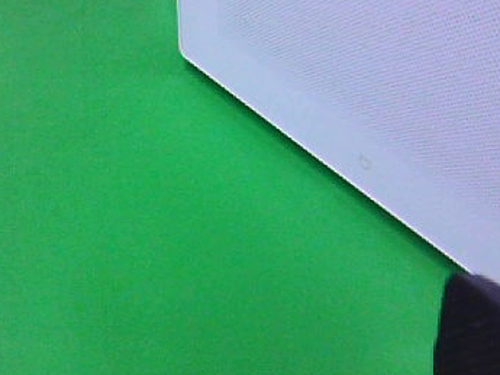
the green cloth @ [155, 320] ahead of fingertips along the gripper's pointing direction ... 250 mm
